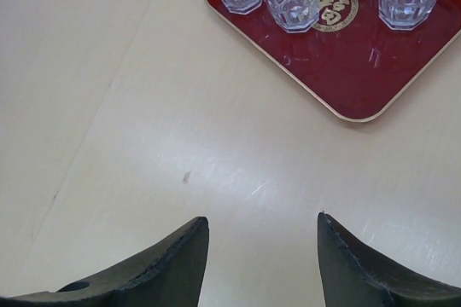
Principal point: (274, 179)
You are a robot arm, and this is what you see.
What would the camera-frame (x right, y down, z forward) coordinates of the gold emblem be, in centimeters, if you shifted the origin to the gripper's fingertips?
(7.0, -19.4, 19.0)

